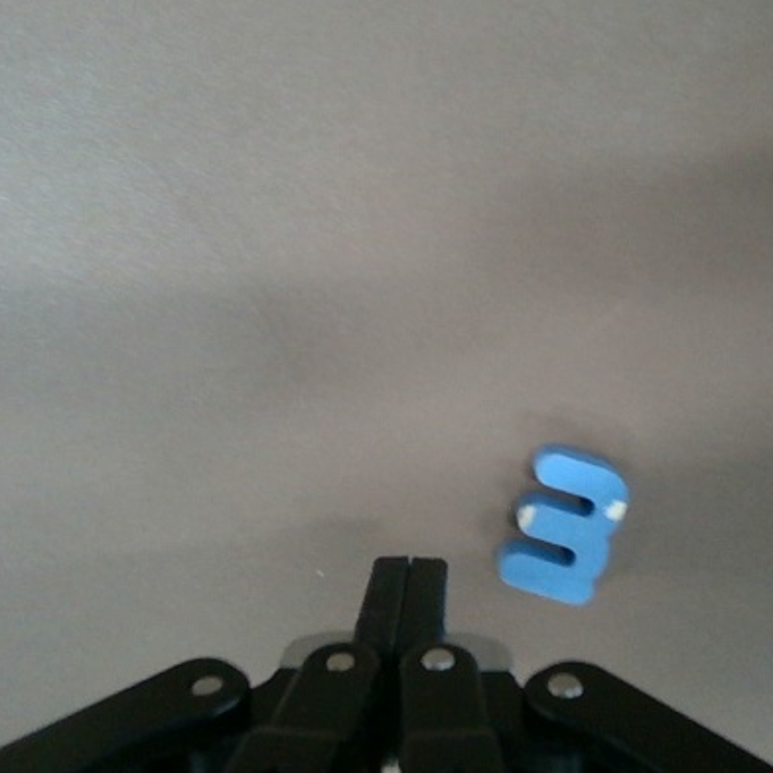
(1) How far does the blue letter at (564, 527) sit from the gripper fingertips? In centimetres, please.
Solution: 4.6 centimetres away.
